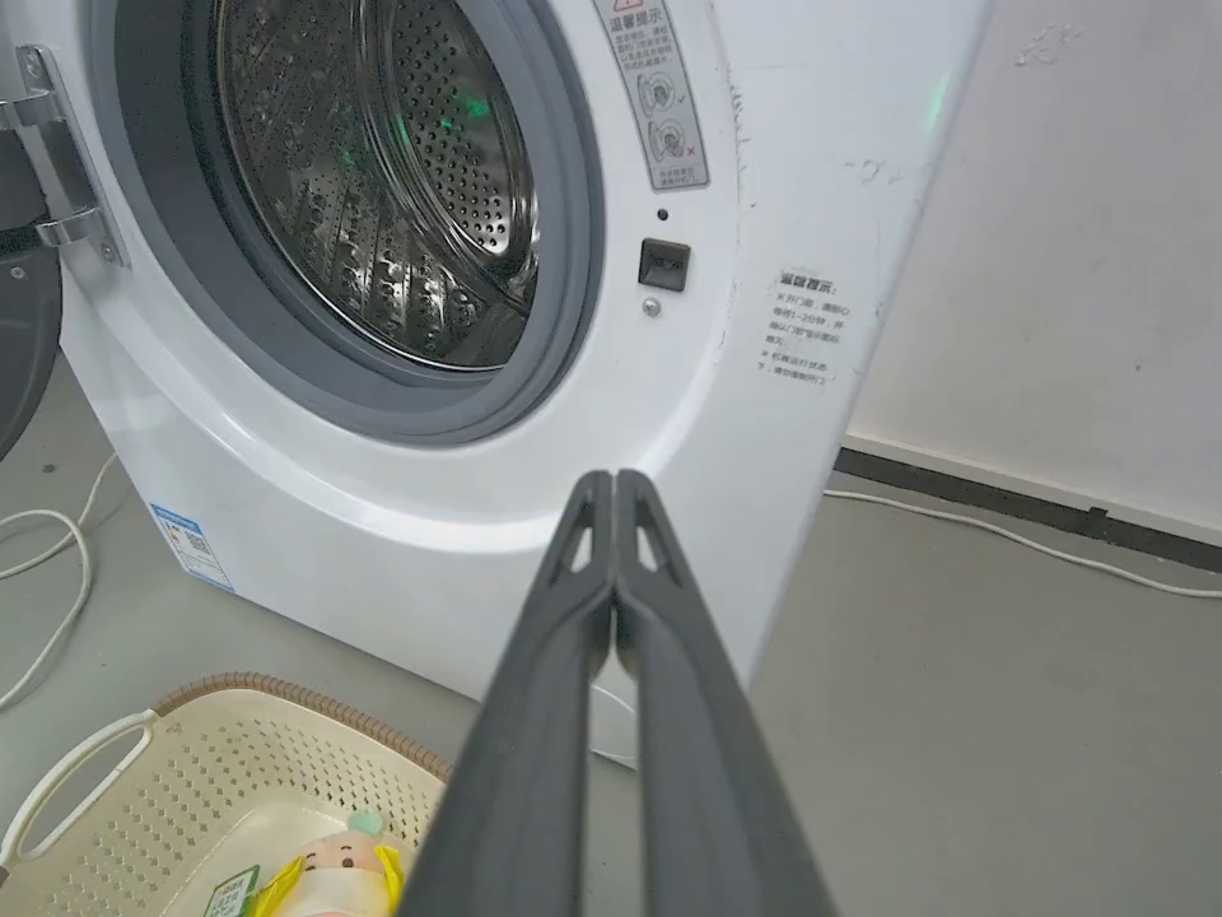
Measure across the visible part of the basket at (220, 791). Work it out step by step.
Actual size: about 25.9 cm
Endpoints: (2, 849), (412, 741)
Apparent size = sqrt((412 - 2)^2 + (849 - 741)^2) = 424 px
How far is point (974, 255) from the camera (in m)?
0.690
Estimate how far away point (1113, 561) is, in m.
0.778
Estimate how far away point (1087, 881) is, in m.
0.508
